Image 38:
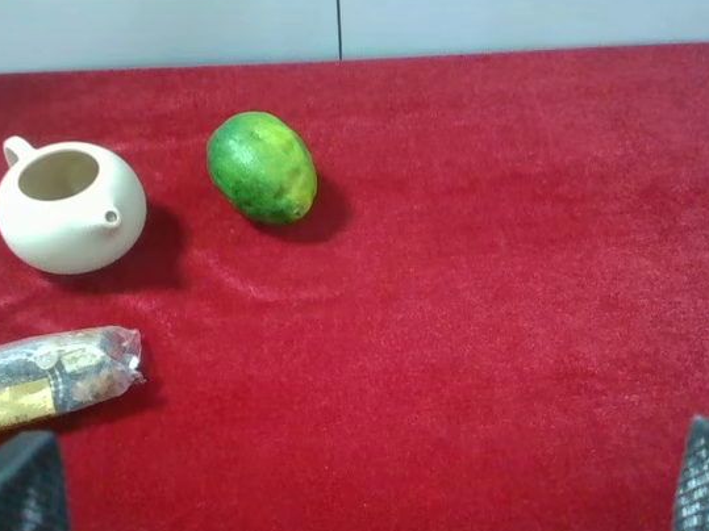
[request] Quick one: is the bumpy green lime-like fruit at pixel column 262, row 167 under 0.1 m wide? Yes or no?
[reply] Yes.
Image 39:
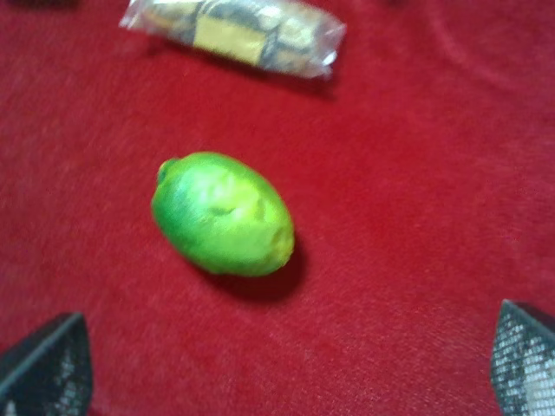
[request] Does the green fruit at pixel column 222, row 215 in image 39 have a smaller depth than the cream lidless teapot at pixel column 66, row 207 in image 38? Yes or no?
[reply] Yes.
